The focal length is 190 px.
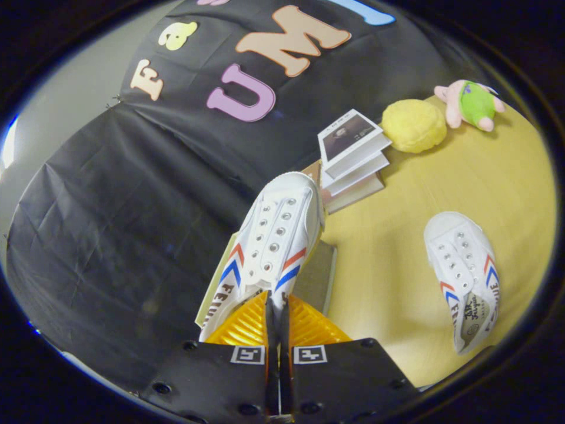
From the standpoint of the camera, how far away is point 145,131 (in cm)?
91.5

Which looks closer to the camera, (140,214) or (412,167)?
(412,167)

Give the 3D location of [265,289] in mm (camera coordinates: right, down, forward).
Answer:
(-13, 66, 133)

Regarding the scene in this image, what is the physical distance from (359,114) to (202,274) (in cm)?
103.1

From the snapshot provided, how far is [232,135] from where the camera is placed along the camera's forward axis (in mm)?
979

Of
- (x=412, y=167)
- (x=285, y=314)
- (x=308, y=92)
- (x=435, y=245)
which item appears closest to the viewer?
(x=285, y=314)

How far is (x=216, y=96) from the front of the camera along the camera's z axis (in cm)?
79.7

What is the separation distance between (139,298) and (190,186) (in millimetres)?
753

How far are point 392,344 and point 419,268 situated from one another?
0.465 feet

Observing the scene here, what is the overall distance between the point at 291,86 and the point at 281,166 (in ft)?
1.718

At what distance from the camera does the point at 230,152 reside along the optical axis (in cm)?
106.4

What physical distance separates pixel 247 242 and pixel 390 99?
0.861 metres

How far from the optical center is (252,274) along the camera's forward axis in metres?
0.139

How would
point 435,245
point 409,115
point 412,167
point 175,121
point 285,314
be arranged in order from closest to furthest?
point 285,314 < point 435,245 < point 409,115 < point 412,167 < point 175,121

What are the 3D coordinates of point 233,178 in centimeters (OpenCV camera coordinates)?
(-30.4, -24.6, 117.3)

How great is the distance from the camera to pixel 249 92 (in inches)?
29.60

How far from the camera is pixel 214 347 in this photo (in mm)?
59

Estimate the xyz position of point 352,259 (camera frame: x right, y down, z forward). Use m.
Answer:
(0.141, 0.109, 0.360)

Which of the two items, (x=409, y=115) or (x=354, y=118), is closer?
(x=409, y=115)

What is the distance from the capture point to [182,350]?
5.2cm

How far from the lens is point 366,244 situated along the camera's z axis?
0.356 meters

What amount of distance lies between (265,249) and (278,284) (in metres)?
0.033

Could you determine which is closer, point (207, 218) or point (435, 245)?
point (435, 245)
